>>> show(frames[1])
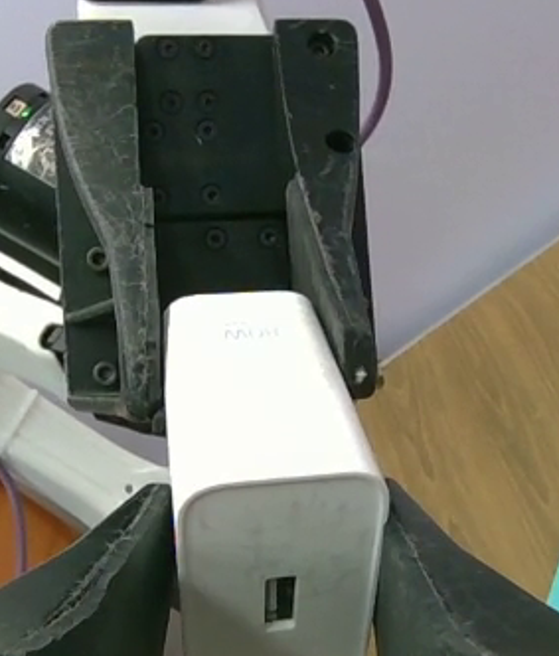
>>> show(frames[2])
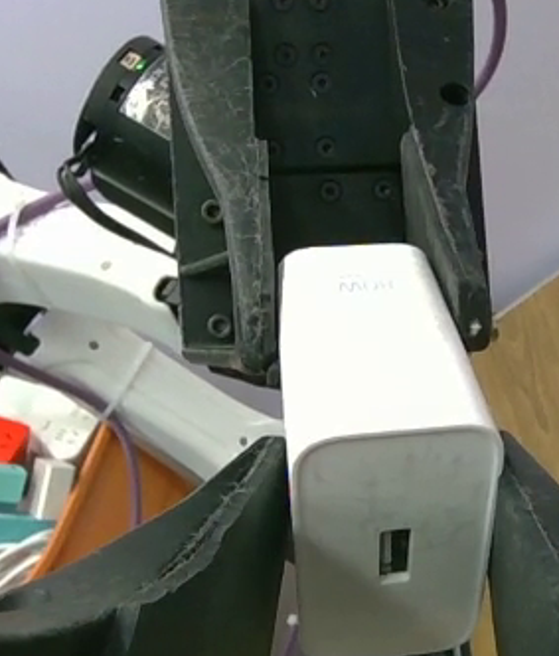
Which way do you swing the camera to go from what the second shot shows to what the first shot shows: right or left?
right
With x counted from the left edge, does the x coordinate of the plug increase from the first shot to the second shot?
yes
